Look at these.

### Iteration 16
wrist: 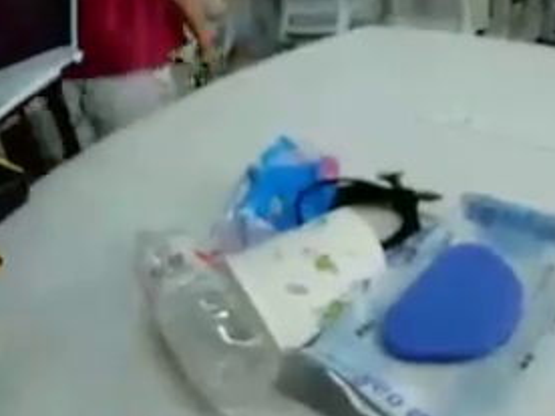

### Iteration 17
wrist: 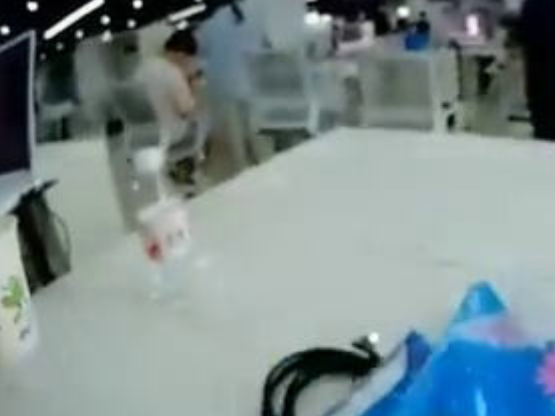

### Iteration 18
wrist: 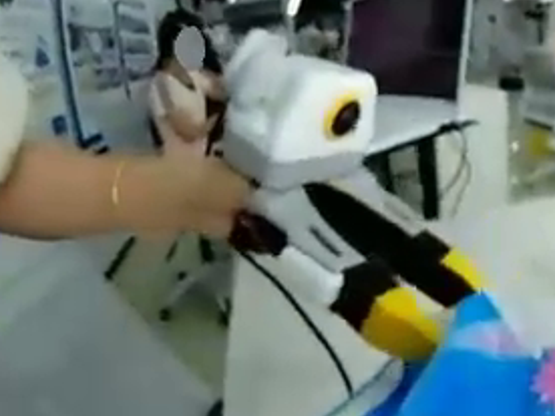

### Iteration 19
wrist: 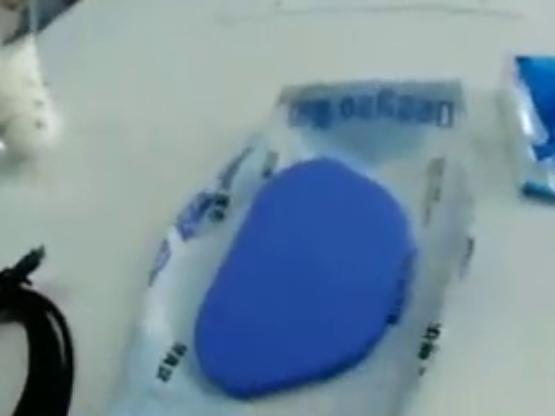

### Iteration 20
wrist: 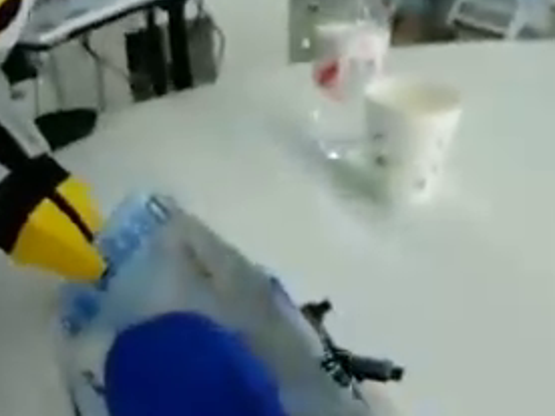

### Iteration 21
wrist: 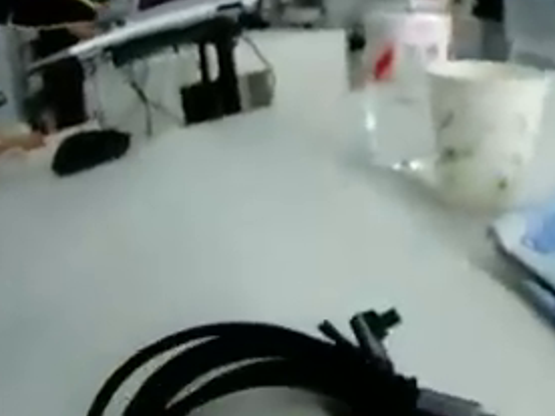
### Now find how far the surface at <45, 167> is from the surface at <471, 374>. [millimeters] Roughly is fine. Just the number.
532

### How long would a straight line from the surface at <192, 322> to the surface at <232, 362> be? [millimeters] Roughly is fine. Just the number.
45

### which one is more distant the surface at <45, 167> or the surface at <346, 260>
surface at <45, 167>

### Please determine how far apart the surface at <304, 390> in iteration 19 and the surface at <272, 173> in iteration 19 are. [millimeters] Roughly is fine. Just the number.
103

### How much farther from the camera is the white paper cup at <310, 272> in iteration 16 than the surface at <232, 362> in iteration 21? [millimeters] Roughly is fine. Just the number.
82

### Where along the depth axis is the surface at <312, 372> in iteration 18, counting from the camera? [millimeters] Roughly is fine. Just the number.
362

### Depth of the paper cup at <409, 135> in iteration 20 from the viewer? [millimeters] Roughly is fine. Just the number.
265

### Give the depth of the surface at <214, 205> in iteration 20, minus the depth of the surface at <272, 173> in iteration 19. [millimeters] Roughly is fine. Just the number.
121

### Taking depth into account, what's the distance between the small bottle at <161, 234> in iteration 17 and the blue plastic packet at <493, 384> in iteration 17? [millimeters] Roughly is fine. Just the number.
369

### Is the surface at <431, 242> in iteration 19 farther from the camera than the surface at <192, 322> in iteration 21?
no

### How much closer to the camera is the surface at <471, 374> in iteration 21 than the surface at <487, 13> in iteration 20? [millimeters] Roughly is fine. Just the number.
1878

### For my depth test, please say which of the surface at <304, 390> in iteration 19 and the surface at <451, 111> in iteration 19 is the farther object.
surface at <451, 111> in iteration 19

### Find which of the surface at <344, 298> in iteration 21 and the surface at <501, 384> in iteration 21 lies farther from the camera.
surface at <344, 298> in iteration 21

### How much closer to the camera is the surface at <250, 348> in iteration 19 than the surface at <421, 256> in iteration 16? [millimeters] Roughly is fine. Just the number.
150

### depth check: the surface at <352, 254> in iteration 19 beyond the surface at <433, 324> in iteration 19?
yes

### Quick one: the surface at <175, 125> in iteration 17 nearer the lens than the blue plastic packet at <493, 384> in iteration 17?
no

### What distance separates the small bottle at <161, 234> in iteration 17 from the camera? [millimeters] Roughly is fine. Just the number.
436

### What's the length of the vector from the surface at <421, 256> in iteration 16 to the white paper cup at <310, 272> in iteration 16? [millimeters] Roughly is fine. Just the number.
108

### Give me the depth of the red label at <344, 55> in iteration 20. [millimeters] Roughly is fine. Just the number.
305

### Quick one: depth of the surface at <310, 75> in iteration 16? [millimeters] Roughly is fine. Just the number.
753

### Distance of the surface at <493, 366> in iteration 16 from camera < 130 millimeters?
no

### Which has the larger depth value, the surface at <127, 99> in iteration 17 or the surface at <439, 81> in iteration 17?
surface at <127, 99> in iteration 17

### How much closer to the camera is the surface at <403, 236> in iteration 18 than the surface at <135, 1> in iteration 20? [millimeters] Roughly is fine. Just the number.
235

